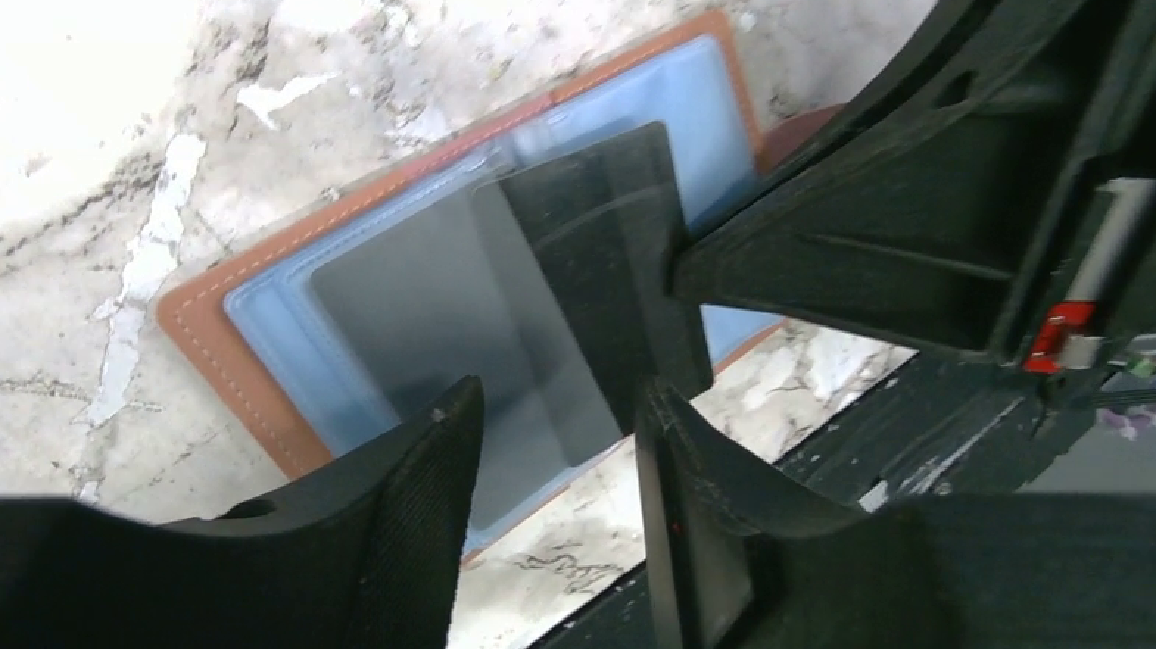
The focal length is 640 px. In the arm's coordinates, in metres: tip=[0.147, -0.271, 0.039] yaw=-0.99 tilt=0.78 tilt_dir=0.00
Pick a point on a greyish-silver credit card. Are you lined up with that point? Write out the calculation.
Greyish-silver credit card: pixel (402, 295)
Going straight down, the gripper lands at: (522, 363)
Gap right in the picture ≈ -0.030 m
Gap up in the picture ≈ 0.022 m
Picture right, in the arm's axes = (cos(yaw), sin(yaw)) = (cos(-0.99), sin(-0.99)) = (0.549, -0.836)
Picture up, in the arm's axes = (-sin(yaw), cos(yaw)) = (0.836, 0.549)
Move = gap right · picture right + gap up · picture up = -0.030 · (0.549, -0.836) + 0.022 · (0.836, 0.549) = (0.002, 0.037) m
Goal = tip + move = (0.147, -0.271) + (0.002, 0.037) = (0.149, -0.234) m
Distance to move = √(0.002² + 0.037²) = 0.037 m
Lined up (within 0.02 m)? 0.037 ≥ 0.02, so no
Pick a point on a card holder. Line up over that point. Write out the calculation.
Card holder: pixel (217, 348)
Going straight down, the gripper lands at: (522, 363)
Gap right in the picture ≈ -0.068 m
Gap up in the picture ≈ 0.013 m
Picture right, in the arm's axes = (cos(yaw), sin(yaw)) = (cos(-0.99), sin(-0.99)) = (0.549, -0.836)
Picture up, in the arm's axes = (-sin(yaw), cos(yaw)) = (0.836, 0.549)
Move = gap right · picture right + gap up · picture up = -0.068 · (0.549, -0.836) + 0.013 · (0.836, 0.549) = (-0.026, 0.064) m
Goal = tip + move = (0.147, -0.271) + (-0.026, 0.064) = (0.121, -0.207) m
Distance to move = √((-0.026)² + 0.064²) = 0.069 m
Lined up before the move (within 0.02 m)? 0.069 ≥ 0.02, so no
